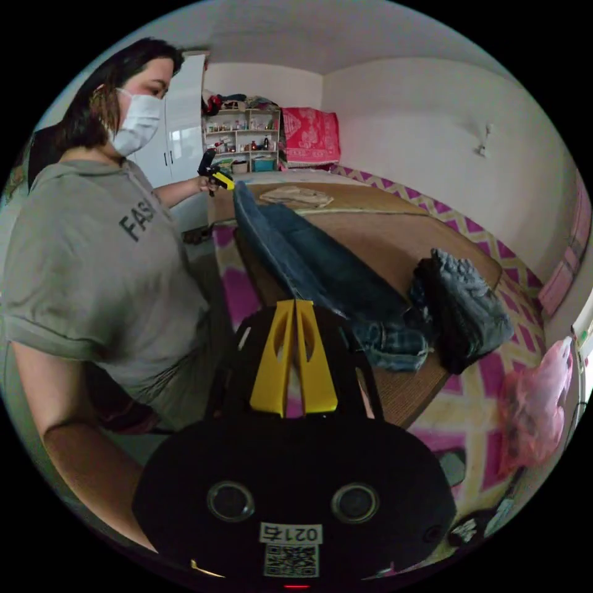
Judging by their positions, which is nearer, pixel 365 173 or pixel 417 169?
pixel 417 169

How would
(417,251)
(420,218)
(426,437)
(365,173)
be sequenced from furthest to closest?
1. (365,173)
2. (420,218)
3. (417,251)
4. (426,437)

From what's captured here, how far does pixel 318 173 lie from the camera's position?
2.25 meters

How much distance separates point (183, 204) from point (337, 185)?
226.9 centimetres

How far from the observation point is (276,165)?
2431mm

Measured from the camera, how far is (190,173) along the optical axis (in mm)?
1874

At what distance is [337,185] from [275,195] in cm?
104.6

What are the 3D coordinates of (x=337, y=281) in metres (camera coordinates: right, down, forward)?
(0.116, -0.061, 0.522)

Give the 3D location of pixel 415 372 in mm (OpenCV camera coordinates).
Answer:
(280, 170, 349)

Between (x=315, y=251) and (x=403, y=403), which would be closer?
(x=403, y=403)

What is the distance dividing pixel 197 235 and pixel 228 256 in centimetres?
247.8

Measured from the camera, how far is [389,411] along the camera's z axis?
0.954 ft

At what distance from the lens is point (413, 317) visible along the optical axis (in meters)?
0.43

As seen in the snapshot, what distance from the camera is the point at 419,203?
4.973ft

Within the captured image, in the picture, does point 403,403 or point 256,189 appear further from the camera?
point 256,189

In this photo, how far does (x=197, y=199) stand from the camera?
7.280 feet

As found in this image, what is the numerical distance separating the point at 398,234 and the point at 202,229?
2862mm

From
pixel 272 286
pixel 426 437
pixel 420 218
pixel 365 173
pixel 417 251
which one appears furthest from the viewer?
pixel 365 173

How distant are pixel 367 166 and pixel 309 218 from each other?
2026mm

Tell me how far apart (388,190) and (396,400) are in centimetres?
240.2

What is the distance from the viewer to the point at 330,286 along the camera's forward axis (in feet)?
1.65

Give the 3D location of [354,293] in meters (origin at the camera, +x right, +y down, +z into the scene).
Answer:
(0.158, -0.024, 0.488)

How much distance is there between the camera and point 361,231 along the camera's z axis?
811mm
